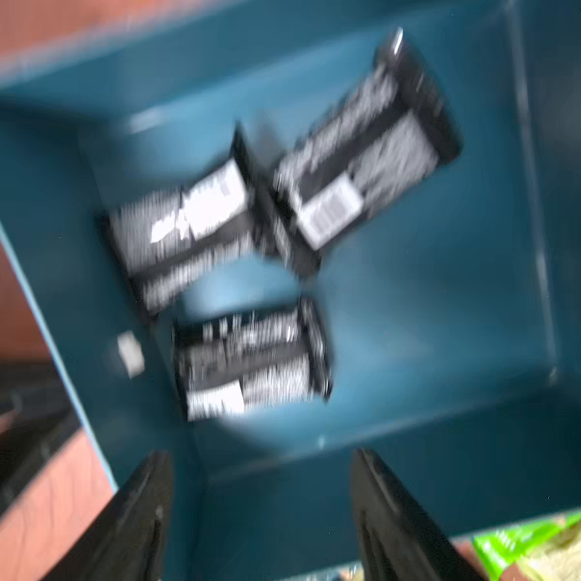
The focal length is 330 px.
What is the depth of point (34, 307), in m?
0.107
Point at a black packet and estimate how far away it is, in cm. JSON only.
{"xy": [254, 358], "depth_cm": 15.4}
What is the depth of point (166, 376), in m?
0.169
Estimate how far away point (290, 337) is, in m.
0.154
